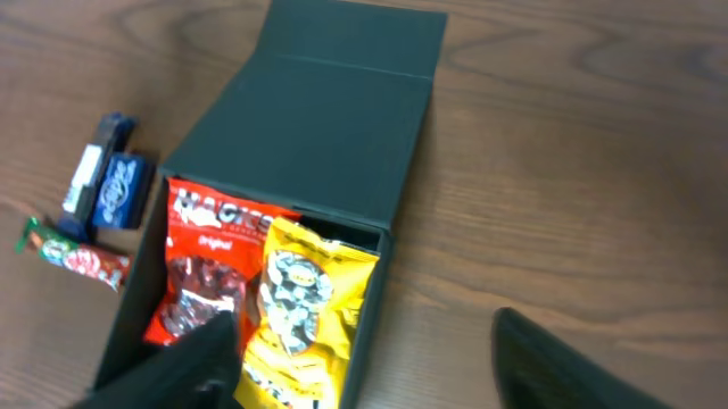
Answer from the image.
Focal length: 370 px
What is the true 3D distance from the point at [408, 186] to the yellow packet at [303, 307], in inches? 6.0 in
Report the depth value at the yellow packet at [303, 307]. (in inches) 11.1 in
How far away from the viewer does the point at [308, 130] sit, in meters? 0.327 m
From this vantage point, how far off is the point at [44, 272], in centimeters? 39.7 cm
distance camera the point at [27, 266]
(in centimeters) 40.2 cm
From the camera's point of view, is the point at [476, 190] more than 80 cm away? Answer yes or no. no
